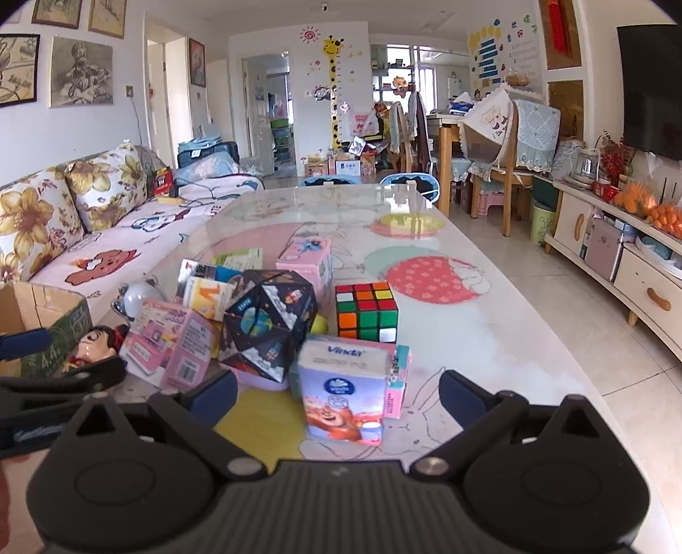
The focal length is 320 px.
When the spot at x=372, y=393 and the spot at x=211, y=130 are compared by camera distance, the farther is the spot at x=211, y=130.
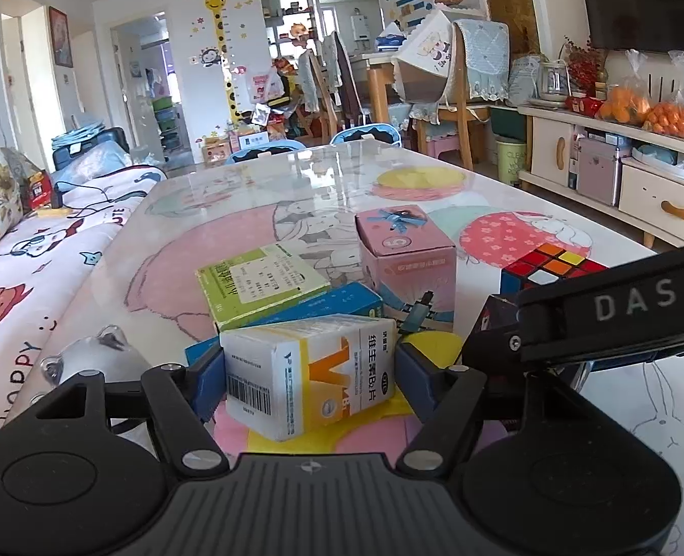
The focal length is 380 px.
When the spot at x=578, y=105 and the spot at x=114, y=172 are compared by camera distance, the farther is the spot at x=114, y=172.
